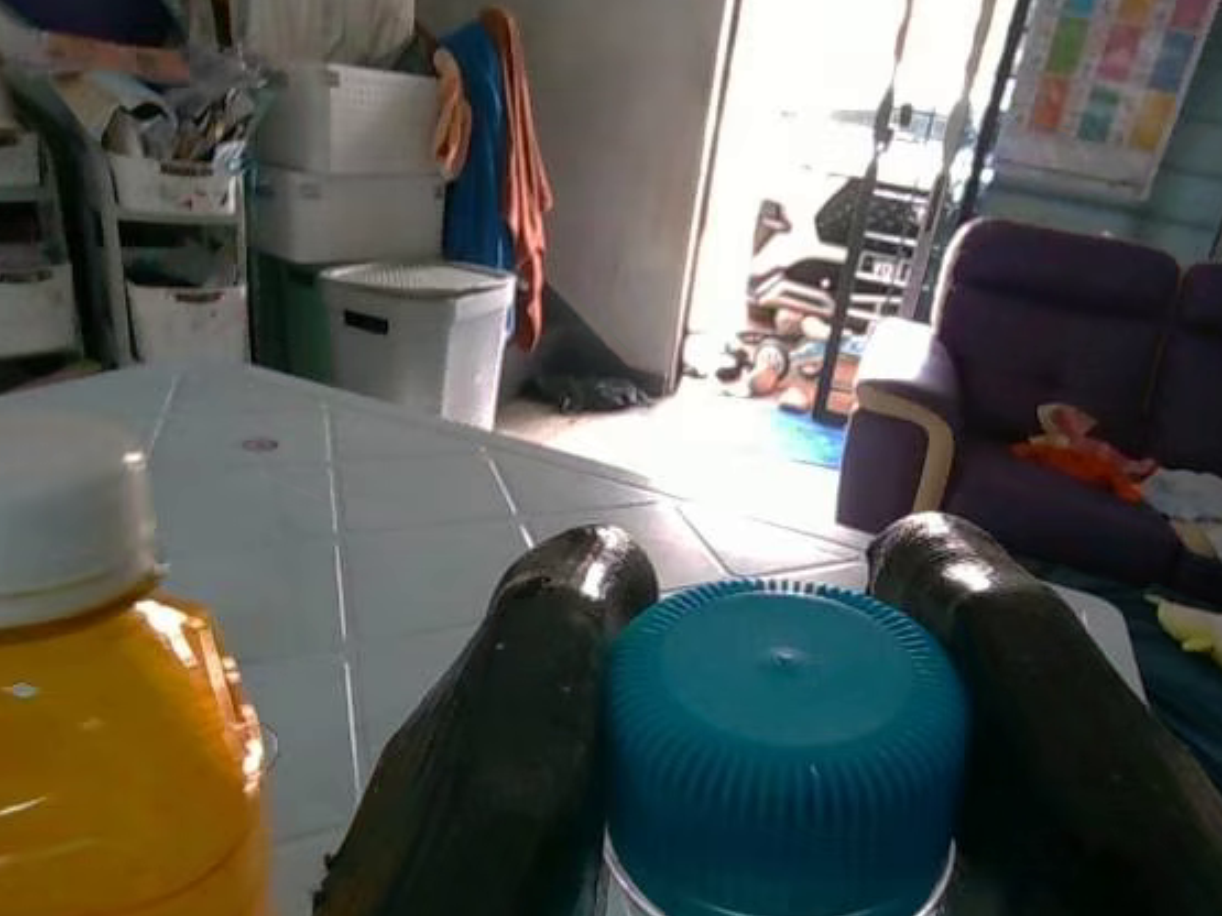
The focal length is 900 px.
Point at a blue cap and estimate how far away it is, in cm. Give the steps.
Location: (787, 718)
Edges: (611, 769), (961, 769)
Size in the image = 961 - 611 = 350 px
True size ~ 2.6 cm
Distance from the camera = focal length * true size / size in the image = 900 * 2.6 / 350 = 6.7 cm
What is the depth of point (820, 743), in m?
0.065
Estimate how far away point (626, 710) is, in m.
0.070
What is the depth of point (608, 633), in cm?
7.9
